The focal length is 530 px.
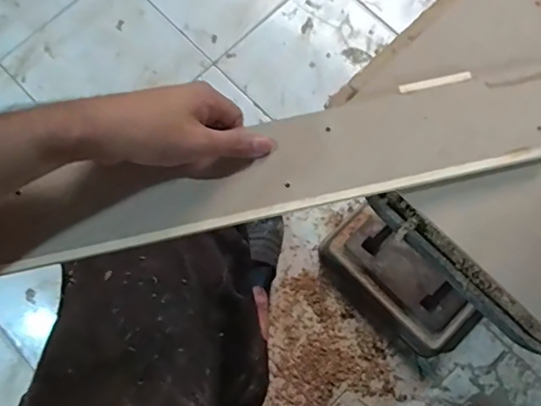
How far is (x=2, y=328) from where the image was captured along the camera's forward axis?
930mm

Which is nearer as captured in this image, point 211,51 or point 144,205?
point 144,205

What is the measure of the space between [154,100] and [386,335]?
0.656 metres

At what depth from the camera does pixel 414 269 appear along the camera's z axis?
2.819 feet

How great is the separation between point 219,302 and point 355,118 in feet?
0.821

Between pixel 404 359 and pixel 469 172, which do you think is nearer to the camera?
pixel 469 172

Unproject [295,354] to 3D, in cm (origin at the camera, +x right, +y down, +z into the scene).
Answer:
(4.3, 25.4, 88.8)

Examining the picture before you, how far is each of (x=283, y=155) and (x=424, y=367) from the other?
61.8 centimetres

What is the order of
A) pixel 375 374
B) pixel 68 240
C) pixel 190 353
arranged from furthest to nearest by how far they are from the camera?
pixel 375 374 → pixel 190 353 → pixel 68 240

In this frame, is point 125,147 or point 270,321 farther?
point 270,321

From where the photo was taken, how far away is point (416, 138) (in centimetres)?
39.7

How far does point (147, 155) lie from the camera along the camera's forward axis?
1.159 ft

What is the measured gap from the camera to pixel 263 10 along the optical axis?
106.0cm

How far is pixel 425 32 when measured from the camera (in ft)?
1.438

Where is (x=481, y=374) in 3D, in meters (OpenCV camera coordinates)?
(0.349, 0.284, 0.863)

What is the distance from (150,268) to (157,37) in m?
0.690

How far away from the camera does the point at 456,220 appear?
40.2 cm

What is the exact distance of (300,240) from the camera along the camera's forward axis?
3.068 feet

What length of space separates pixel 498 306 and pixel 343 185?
160 mm

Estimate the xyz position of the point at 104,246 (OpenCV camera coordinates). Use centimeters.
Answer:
(-12.1, 3.1, 38.9)

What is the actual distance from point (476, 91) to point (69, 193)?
31.8 centimetres

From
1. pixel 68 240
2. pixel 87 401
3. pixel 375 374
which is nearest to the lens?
pixel 68 240

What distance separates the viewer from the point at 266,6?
41.83 inches
